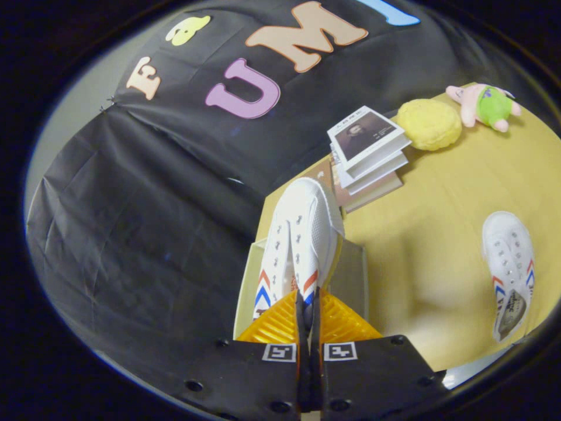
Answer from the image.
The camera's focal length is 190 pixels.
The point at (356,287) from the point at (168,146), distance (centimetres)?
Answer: Around 111.0 centimetres, point to point.
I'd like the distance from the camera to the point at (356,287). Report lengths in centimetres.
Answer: Somewhere near 30.0 centimetres.
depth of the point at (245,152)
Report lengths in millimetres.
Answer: I'd say 942 millimetres.
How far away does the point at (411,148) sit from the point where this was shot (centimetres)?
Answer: It's 39.6 centimetres away.
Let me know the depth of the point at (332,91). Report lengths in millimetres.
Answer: Somewhere near 592 millimetres.
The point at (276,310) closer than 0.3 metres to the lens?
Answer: Yep
